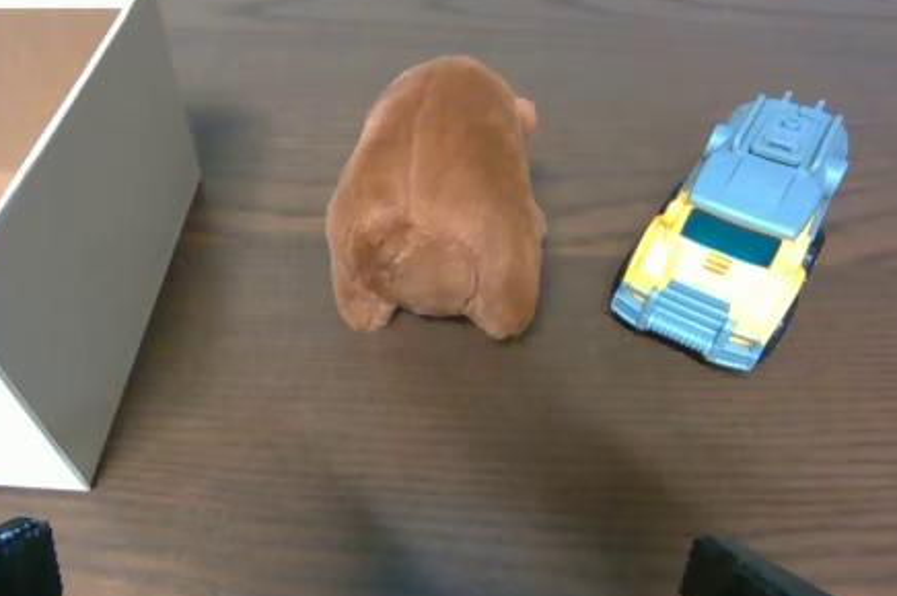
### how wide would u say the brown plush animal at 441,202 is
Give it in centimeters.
7.4 cm.

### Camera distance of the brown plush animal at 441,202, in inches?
9.1 in.

